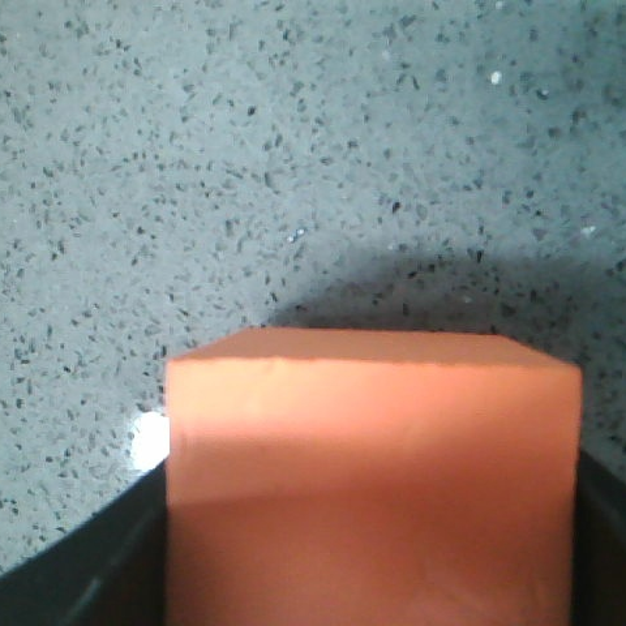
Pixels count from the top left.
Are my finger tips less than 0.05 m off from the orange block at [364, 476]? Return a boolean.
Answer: True
